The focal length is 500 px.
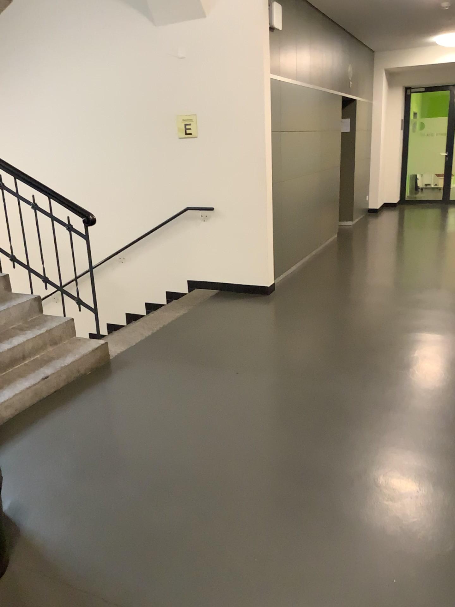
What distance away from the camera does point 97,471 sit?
2441 mm

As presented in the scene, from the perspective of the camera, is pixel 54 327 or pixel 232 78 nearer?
pixel 54 327

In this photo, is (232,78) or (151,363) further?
(232,78)

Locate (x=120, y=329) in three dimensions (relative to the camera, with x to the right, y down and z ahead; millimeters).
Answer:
(-924, 286, 4410)

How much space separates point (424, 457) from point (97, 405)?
1.87m

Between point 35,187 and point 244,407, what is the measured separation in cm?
214

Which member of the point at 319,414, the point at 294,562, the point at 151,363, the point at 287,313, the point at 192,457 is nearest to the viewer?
the point at 294,562

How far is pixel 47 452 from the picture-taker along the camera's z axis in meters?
2.61

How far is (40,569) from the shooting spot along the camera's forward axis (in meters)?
1.89

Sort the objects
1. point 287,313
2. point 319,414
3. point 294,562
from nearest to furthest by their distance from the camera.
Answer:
point 294,562 → point 319,414 → point 287,313

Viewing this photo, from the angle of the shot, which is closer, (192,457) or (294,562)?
(294,562)

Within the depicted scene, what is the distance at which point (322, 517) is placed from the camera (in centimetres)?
209

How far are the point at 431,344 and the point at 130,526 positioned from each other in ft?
8.73

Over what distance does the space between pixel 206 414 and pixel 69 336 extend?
1446 millimetres

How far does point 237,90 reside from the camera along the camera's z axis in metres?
4.77

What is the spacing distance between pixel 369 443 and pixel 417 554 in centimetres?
72

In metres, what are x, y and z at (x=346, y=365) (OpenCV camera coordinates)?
(0.83, 0.48, 3.51)

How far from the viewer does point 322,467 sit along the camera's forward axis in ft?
7.90

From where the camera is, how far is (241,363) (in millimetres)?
3629

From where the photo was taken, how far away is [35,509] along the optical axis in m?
2.21

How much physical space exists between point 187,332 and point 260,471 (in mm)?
2032

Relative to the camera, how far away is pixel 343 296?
4.98 m

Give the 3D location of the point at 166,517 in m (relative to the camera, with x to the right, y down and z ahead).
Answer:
(-0.26, 0.93, 2.13)
